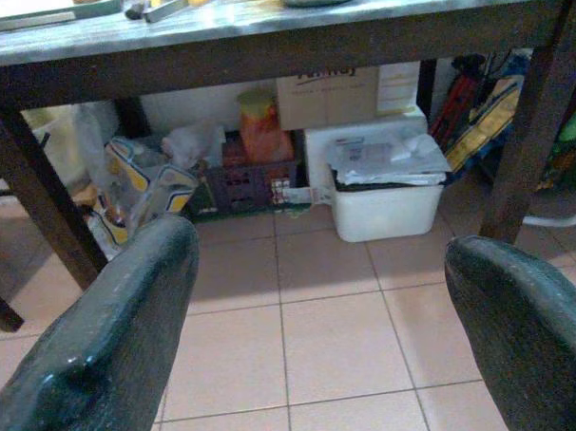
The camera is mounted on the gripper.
How far from the camera would you say the cardboard box near 328,91 is? Answer: ~1117 mm
Order the point at 154,402 and the point at 329,141 by distance to the camera: which is closest? Answer: The point at 154,402
Is the point at 336,123 or is the point at 437,16 the farther one from the camera? Answer: The point at 336,123
How far off is the point at 267,184 from whoever took this picture? Answer: ~1288 mm
Range to the point at 378,171? Answer: ~1017 mm
